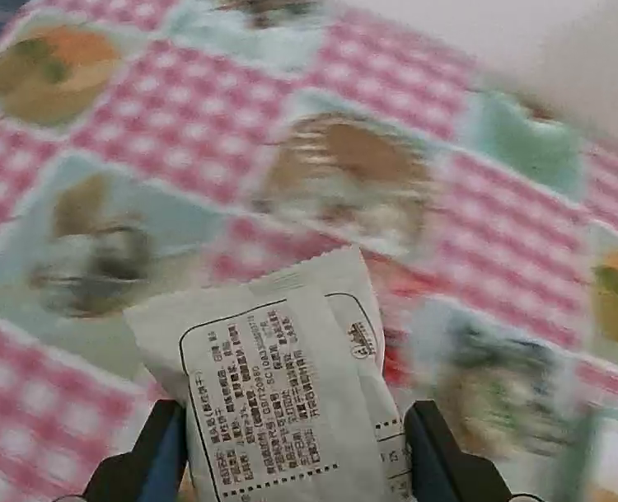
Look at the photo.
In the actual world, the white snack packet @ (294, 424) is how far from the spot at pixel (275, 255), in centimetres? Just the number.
18.3
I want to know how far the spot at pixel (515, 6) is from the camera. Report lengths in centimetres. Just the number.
38.0
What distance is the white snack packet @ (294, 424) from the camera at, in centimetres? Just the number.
11.7
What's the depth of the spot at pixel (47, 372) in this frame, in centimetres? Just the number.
23.1
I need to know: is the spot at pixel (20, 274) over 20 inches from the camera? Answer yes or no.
No
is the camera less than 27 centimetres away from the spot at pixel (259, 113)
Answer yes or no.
No
